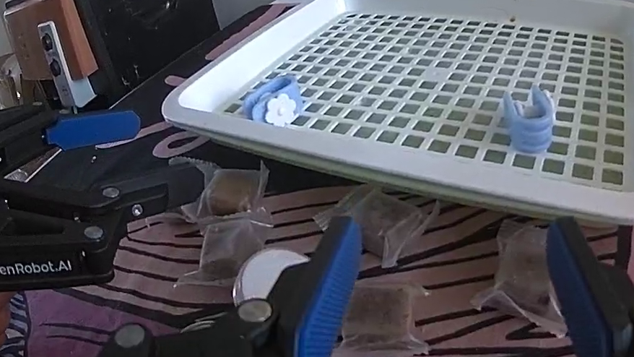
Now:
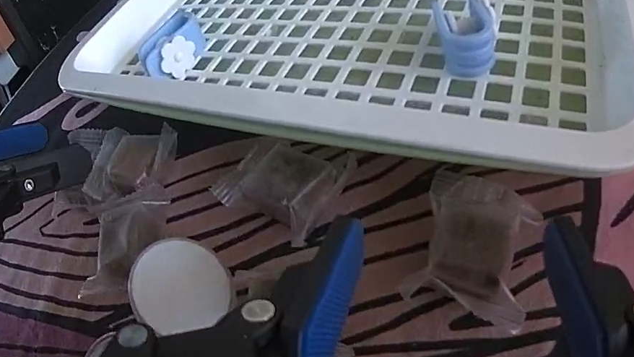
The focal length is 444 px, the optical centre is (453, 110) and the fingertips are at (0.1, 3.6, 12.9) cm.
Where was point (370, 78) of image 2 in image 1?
[450, 148]
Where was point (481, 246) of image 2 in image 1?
[537, 274]
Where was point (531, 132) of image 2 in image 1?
[577, 189]
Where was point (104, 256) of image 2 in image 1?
[207, 258]
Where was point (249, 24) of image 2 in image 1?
[341, 94]
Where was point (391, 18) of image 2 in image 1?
[466, 102]
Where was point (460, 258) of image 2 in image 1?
[521, 282]
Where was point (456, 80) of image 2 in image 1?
[520, 155]
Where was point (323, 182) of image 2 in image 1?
[411, 222]
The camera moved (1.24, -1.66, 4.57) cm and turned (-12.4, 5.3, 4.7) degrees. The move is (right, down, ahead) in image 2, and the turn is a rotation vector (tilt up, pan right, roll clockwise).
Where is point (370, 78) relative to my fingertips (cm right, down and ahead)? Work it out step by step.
Same point in image 1: (450, 148)
Lens distortion: small
With the camera's turn undone = (450, 148) rotated by (12.4, -5.3, -4.7) degrees = (408, 53)
Disparity in x = 408 - 370 = 38 px
Pixels from centre = 408 - 453 = -45 px
Depth = (focal length * move right - pixels from centre * move ahead) / disparity = (444 * 1.24 - (-45) * 4.57) / 38 = (550.56 - (-205.65)) / 38 = 756.21 / 38 = 19.9 cm
Right of the camera = (x - centre x) * depth / focal length = (370 - 453) * 19.9 / 444 = -3.7 cm
Down from the camera = (y - centre y) * depth / focal length = (78 - 110) * 19.9 / 444 = -1.4 cm
From the fingertips = (right, down, depth) - fingertips = (-3.7, -1.4, 19.9) - (0.1, 3.6, 12.9) = (-3.8, -5.0, 7.0) cm
If I closed now, would that point be between the fingertips? no
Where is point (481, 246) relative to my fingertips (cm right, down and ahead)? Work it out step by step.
Same point in image 1: (537, 274)
Lens distortion: too large to triangulate
Depth ≈ 13.2 cm
Right of the camera ≈ 0.9 cm
Down from the camera ≈ 4.2 cm
From the fingertips = (right, down, depth) - fingertips = (0.9, 4.2, 13.2) - (0.1, 3.6, 12.9) = (0.8, 0.6, 0.3) cm
If I closed now, would that point be between the fingertips? yes
